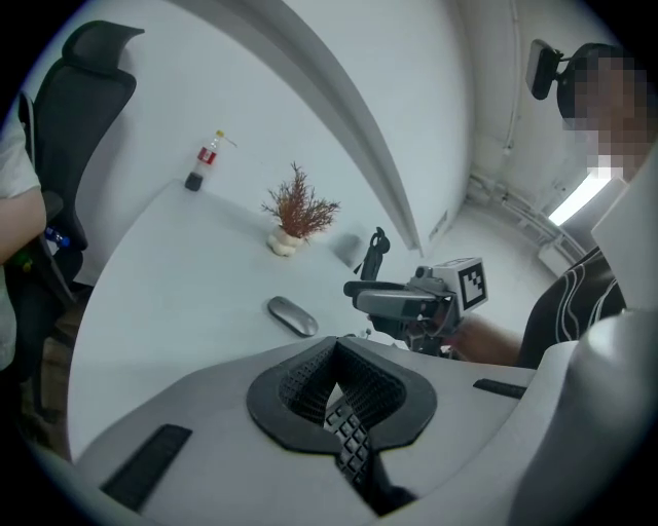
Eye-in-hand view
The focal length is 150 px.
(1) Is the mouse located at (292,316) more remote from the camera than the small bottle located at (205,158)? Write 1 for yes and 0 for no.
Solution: 0
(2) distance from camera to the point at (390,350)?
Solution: 8 centimetres
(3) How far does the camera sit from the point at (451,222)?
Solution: 262 centimetres
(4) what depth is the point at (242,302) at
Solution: 24 centimetres
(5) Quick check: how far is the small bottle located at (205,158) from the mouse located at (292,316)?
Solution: 60 centimetres
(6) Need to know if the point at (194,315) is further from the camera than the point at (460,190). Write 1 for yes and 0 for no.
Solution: 0
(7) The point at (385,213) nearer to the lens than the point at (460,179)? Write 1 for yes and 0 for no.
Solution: 1
